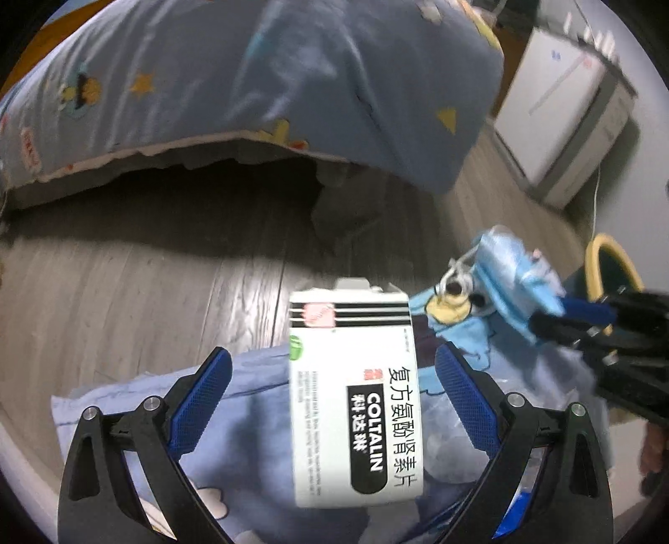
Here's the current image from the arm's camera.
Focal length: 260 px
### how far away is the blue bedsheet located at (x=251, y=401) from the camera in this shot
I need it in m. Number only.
0.134

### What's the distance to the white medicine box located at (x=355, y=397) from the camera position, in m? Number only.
0.124

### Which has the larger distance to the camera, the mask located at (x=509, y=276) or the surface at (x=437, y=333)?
surface at (x=437, y=333)

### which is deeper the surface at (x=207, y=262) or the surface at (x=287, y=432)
surface at (x=207, y=262)

